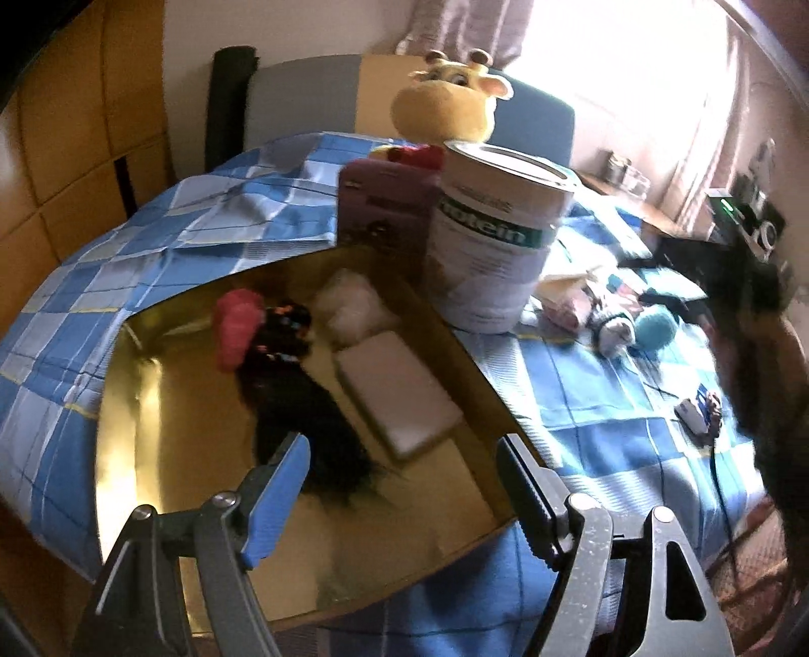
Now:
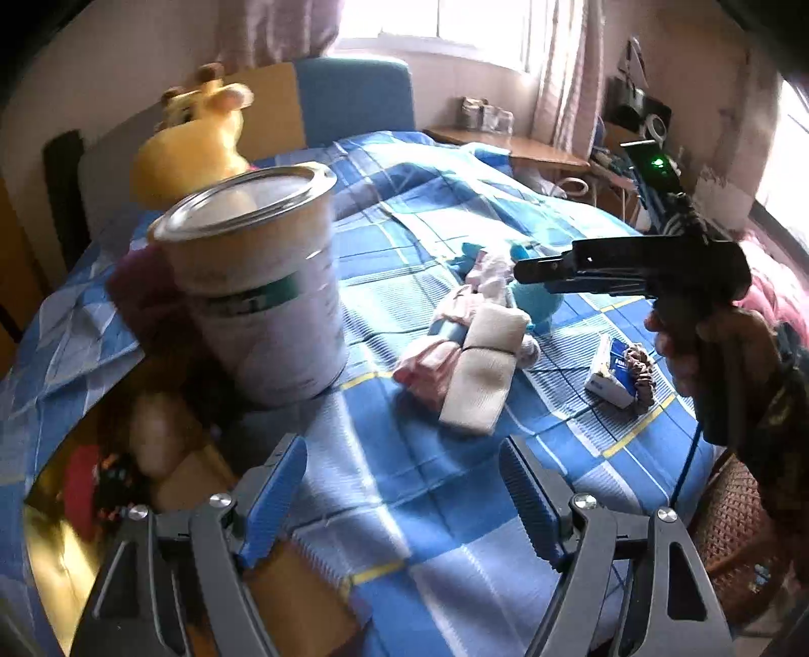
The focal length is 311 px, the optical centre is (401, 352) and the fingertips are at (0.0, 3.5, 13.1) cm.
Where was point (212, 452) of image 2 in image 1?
[400, 341]
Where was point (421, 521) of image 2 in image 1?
[566, 447]
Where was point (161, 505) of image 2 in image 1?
[338, 366]
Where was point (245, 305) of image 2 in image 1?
[508, 234]
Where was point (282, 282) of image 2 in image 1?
[536, 232]
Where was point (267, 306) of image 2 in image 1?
[521, 243]
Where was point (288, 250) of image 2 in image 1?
[550, 214]
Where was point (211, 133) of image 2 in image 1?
[482, 105]
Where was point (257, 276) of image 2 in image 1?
[526, 218]
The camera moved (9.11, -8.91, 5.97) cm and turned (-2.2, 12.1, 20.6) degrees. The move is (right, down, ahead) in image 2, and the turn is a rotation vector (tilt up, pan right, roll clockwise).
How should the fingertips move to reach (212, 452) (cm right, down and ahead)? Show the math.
Same point in image 1: (400, 341)
Lens distortion: too large to triangulate
Estimated depth ≈ 19.6 cm
Right of the camera ≈ -14.4 cm
Down from the camera ≈ 7.6 cm
From the fingertips = (right, down, depth) - fingertips = (-14.4, 7.6, 19.6) - (0.0, 3.5, 13.1) = (-14.4, 4.1, 6.5) cm
Between the fingers? no
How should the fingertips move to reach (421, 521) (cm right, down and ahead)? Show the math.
Same point in image 1: (566, 447)
Lens distortion: too large to triangulate
Estimated depth ≈ 18.8 cm
Right of the camera ≈ 1.4 cm
Down from the camera ≈ 11.5 cm
From the fingertips = (right, down, depth) - fingertips = (1.4, 11.5, 18.8) - (0.0, 3.5, 13.1) = (1.4, 8.0, 5.7) cm
Between the fingers? no
